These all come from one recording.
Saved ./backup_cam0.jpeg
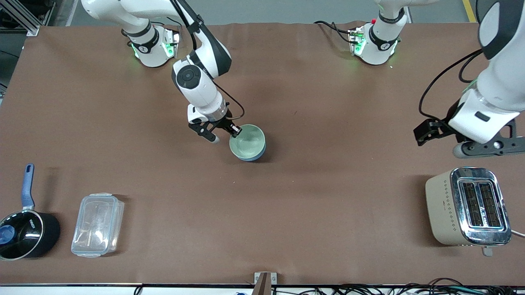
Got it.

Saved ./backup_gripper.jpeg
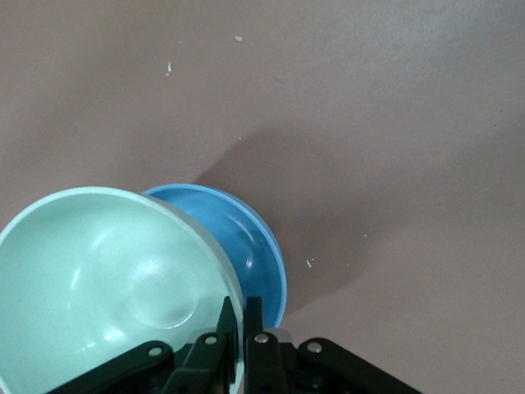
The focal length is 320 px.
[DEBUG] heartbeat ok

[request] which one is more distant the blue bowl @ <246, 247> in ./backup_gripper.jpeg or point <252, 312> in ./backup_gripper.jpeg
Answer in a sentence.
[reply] The blue bowl @ <246, 247> in ./backup_gripper.jpeg sits farther back.
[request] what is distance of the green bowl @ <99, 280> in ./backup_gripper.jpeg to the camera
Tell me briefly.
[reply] Close to 18.0 cm.
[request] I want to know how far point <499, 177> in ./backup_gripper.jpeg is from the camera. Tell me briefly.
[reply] About 20.1 cm.
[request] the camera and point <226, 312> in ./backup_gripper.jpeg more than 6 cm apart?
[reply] yes
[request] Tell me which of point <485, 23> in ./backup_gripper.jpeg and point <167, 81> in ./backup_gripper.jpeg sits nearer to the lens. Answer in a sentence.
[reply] It looks like point <485, 23> in ./backup_gripper.jpeg is nearer.
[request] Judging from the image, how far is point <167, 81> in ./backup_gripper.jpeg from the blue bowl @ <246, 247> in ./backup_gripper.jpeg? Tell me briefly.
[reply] About 13.6 cm apart.
